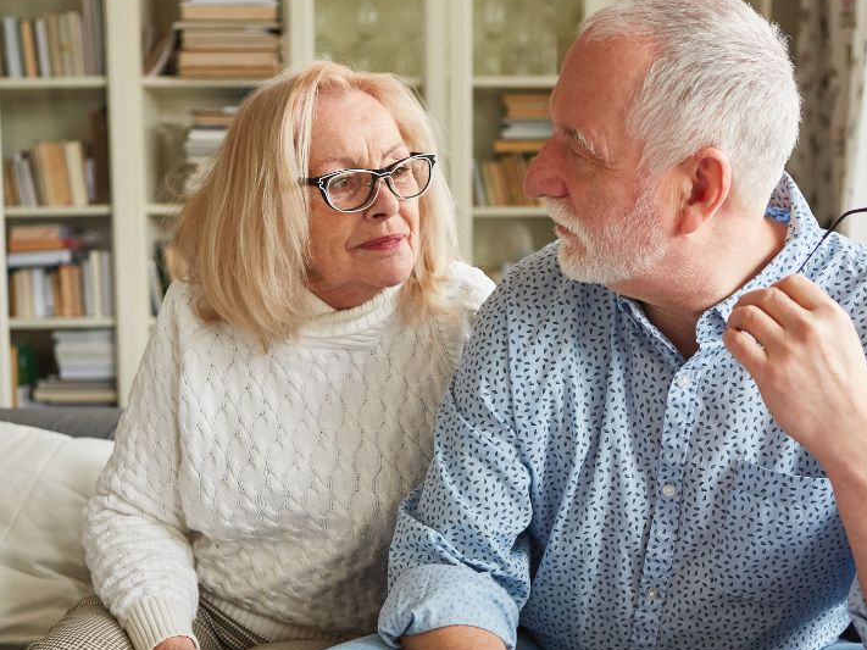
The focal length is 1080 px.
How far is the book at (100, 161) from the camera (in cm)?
326.6
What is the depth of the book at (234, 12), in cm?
316.4
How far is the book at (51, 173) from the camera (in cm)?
328.3
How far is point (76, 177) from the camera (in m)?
3.279
